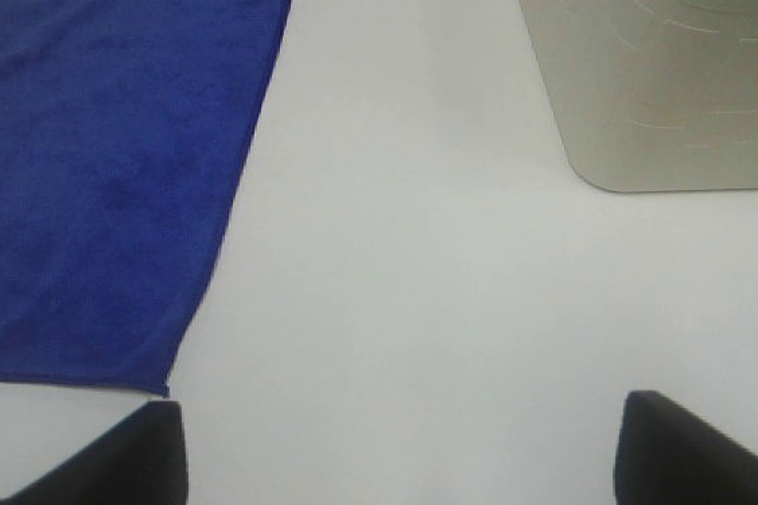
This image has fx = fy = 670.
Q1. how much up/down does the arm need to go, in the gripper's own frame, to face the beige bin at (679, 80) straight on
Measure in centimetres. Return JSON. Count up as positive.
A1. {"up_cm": 4.3}

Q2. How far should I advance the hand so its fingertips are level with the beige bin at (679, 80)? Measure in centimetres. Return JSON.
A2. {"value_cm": 21.2}

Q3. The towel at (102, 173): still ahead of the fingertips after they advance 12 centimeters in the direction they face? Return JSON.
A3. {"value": true}

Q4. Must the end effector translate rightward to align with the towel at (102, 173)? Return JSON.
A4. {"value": false}

